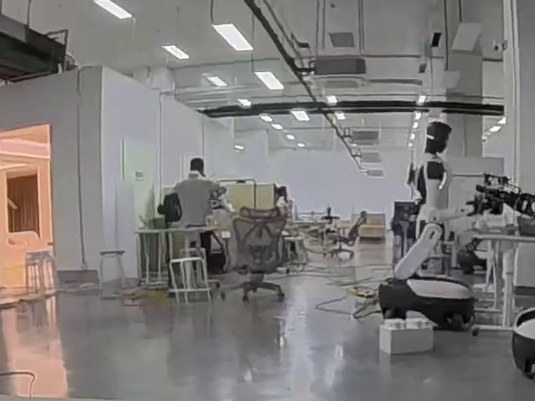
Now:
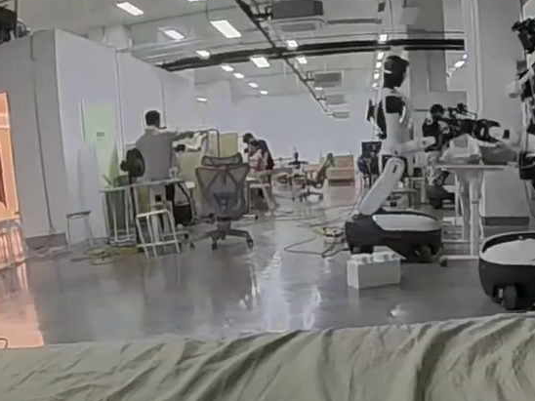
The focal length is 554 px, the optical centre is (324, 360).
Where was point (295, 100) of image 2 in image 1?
[331, 155]
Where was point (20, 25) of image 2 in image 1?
[68, 59]
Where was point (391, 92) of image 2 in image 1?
[433, 157]
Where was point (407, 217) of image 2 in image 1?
[441, 283]
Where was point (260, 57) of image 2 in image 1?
[300, 110]
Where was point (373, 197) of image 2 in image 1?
[409, 262]
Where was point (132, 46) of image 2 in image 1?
[175, 89]
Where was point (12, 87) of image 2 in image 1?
[55, 119]
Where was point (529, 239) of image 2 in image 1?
out of view
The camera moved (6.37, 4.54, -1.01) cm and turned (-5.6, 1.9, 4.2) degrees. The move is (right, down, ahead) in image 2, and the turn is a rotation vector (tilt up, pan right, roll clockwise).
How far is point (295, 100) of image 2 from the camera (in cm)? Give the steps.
Match in image 1: (331, 155)
Lens distortion: too large to triangulate
Depth ≈ 666.9 cm
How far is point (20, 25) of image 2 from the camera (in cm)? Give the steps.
Match in image 1: (68, 59)
Lens distortion: too large to triangulate
Depth ≈ 596.0 cm
